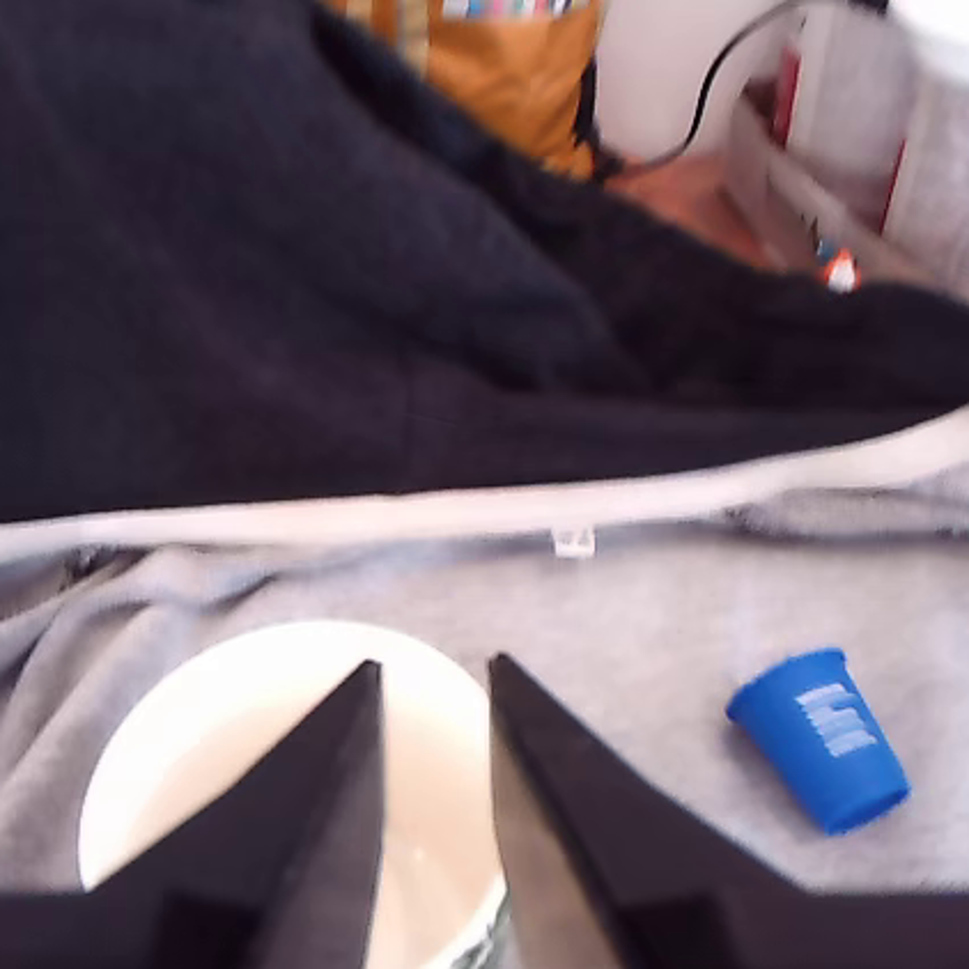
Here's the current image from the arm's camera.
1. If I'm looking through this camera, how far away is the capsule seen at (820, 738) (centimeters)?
24.8 centimeters.
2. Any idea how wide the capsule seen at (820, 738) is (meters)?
0.027 meters.
